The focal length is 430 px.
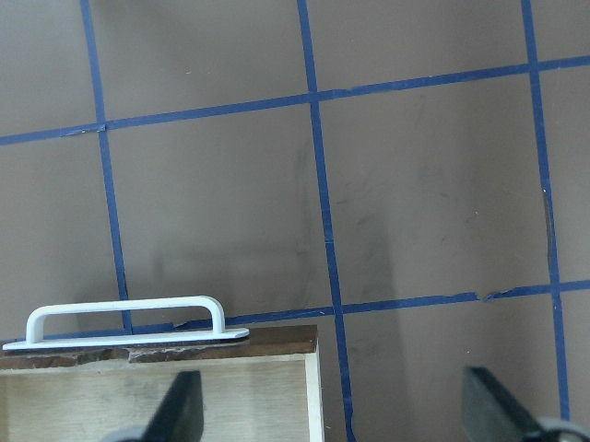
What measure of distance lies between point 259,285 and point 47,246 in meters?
0.254

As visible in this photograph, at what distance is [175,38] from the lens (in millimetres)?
476

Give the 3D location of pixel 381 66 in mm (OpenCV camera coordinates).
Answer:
(88, -166, 464)

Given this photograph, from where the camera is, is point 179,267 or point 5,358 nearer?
point 5,358

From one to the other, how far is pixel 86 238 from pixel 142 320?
0.116 m

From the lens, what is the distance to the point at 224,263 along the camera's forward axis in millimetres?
487

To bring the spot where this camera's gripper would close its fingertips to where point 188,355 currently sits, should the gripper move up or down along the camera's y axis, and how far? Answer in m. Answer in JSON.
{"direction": "down", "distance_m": 0.041}

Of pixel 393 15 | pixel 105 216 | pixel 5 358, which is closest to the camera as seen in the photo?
pixel 5 358

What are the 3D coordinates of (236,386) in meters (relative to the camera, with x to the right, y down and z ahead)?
(-0.056, 0.148, 0.375)

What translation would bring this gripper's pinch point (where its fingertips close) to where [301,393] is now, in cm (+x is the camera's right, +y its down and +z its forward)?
(-0.9, 9.3, 21.1)

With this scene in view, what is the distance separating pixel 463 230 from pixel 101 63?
44.7cm

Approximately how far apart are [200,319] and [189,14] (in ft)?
1.131

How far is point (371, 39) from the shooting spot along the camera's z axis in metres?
0.464

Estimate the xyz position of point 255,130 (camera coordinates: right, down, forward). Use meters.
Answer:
(-0.050, -0.099, 0.476)

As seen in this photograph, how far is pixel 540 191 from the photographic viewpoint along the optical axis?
461 millimetres

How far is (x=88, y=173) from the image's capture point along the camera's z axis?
49.0 cm

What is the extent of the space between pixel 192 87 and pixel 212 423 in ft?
1.137

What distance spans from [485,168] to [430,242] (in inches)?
3.93

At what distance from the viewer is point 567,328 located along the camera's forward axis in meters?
0.467

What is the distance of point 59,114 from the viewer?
0.489m

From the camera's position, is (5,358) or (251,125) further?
(251,125)

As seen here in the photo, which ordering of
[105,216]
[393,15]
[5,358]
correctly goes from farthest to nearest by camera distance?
[105,216]
[393,15]
[5,358]

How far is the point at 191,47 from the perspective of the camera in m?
0.476

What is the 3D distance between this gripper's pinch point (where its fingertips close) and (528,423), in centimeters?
7.0

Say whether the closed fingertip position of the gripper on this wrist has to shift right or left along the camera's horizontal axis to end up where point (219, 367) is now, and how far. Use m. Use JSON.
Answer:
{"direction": "left", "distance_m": 0.082}

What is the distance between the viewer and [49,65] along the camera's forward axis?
48.7cm
